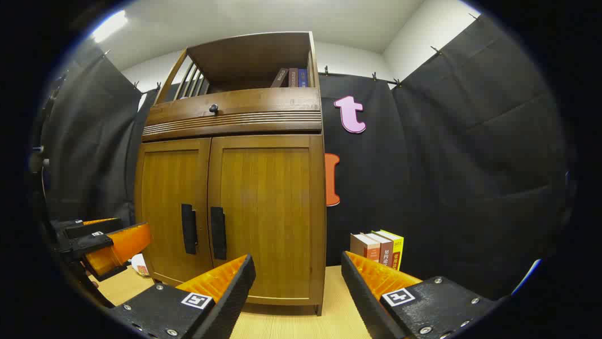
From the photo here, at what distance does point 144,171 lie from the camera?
1.348ft

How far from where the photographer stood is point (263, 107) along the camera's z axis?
473mm

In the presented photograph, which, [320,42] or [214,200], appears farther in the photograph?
[320,42]

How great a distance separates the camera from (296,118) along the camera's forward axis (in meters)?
0.47

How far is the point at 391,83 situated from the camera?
46.94 inches

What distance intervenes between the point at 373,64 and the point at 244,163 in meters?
2.27

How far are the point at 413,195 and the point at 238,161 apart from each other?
41.07 inches

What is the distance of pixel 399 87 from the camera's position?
44.05 inches

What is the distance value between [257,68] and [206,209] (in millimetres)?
850

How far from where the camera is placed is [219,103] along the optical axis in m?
0.47

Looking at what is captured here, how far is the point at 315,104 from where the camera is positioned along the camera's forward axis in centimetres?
47.9

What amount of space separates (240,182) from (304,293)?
0.38 metres

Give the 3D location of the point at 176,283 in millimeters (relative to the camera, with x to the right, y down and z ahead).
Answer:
(-402, 421, 362)

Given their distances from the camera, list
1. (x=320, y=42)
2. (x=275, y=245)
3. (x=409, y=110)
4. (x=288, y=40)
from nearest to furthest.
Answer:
(x=275, y=245) → (x=288, y=40) → (x=409, y=110) → (x=320, y=42)

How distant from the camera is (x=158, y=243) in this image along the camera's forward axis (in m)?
0.38

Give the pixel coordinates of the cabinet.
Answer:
(232,190)

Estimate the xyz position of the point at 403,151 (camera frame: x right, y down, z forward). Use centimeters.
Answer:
(67.1, -13.6, 103.8)

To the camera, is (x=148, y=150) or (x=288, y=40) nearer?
(x=148, y=150)
